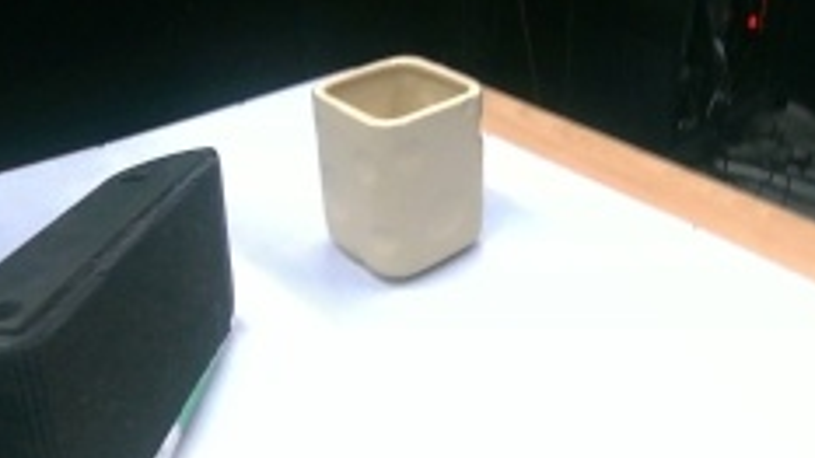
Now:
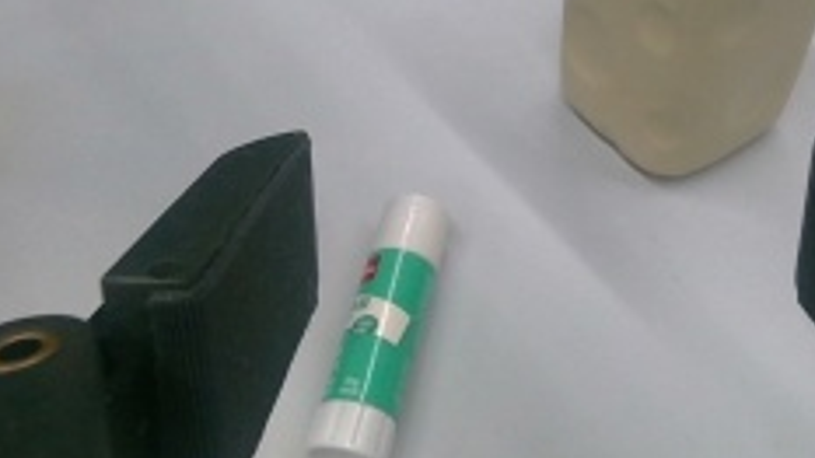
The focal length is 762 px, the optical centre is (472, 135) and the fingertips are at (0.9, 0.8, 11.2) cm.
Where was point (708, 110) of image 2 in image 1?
[410, 221]
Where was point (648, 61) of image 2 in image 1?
[363, 190]
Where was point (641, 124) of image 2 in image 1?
[370, 238]
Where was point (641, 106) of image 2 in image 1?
[367, 225]
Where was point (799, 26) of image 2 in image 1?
[465, 164]
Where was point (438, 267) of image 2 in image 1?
[225, 342]
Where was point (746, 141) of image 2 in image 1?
[456, 251]
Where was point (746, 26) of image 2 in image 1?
[416, 157]
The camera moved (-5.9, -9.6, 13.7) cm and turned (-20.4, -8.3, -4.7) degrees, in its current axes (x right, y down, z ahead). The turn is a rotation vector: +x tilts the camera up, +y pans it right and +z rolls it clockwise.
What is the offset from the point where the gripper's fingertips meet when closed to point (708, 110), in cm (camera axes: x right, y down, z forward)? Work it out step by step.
Same point in image 1: (410, 221)
Lens distortion: small
Corrected for the turn = (410, 221) rotated by (20.4, 8.3, 4.7) degrees = (526, -55)
Parallax in x = 526 - 708 = -182 px
Pixels from centre = 526 - 472 = 54 px
Depth = (focal length · move right - pixels from centre · move ahead) / parallax = (762 · (-5.9) - 54 · 13.7) / (-182) = (-4495.8 - 739.8) / (-182) = -5235.6 / (-182) = 28.8 cm
Right of the camera = (x - centre x) · depth / focal length = (708 - 472) · 28.8 / 762 = 8.9 cm
Down from the camera = (y - centre y) · depth / focal length = (110 - 135) · 28.8 / 762 = -0.9 cm
From the fingertips = (right, down, depth) - fingertips = (8.9, -0.9, 28.8) - (0.9, 0.8, 11.2) = (8.0, -1.7, 17.6) cm
Between the fingers? no
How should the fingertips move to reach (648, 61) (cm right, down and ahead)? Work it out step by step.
Same point in image 1: (363, 190)
Lens distortion: small
Corrected for the turn = (363, 190) rotated by (20.4, 8.3, 4.7) degrees = (480, -92)
Parallax in x = 480 - 648 = -168 px
Pixels from centre = 480 - 472 = 8 px
Depth = (focal length · move right - pixels from centre · move ahead) / parallax = (762 · (-5.9) - 8 · 13.7) / (-168) = (-4495.8 - 109.6) / (-168) = -4605.4 / (-168) = 27.4 cm
Right of the camera = (x - centre x) · depth / focal length = (648 - 472) · 27.4 / 762 = 6.3 cm
Down from the camera = (y - centre y) · depth / focal length = (61 - 135) · 27.4 / 762 = -2.7 cm
From the fingertips = (right, down, depth) - fingertips = (6.3, -2.7, 27.4) - (0.9, 0.8, 11.2) = (5.4, -3.5, 16.2) cm
Between the fingers? no
